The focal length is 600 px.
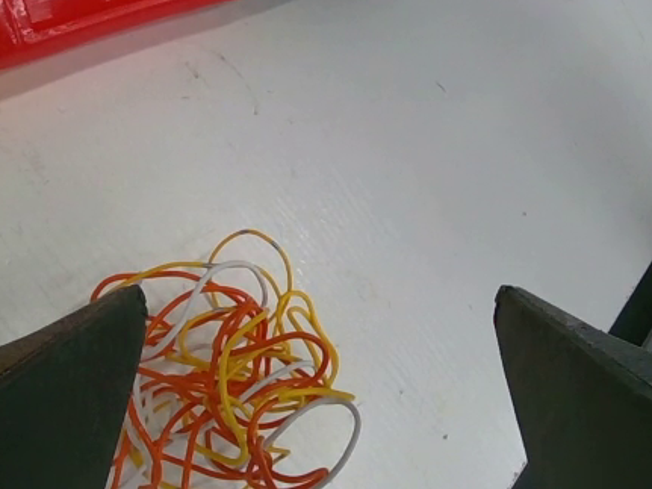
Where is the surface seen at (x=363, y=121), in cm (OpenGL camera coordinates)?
(1.8, 6.0, -29.0)

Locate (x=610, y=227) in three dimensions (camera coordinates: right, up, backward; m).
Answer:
(0.177, 0.010, -0.367)

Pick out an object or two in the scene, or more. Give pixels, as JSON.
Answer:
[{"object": "cables", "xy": [233, 382]}]

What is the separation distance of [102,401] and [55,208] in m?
0.109

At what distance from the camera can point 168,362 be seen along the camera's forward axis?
0.211m

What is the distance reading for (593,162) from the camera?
379 millimetres

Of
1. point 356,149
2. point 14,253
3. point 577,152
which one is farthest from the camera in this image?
point 577,152

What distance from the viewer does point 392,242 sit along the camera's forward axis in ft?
0.911

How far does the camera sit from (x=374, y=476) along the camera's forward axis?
0.239 metres

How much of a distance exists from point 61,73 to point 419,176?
0.554ft

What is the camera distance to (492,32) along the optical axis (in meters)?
0.365

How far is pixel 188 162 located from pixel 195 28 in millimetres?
65

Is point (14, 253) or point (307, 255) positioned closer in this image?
point (14, 253)

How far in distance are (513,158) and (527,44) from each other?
0.092 m

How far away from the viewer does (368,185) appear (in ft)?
0.920

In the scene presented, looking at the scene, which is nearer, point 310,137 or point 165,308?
point 165,308

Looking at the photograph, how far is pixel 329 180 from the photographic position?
270 millimetres

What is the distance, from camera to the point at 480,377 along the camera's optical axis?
281 millimetres
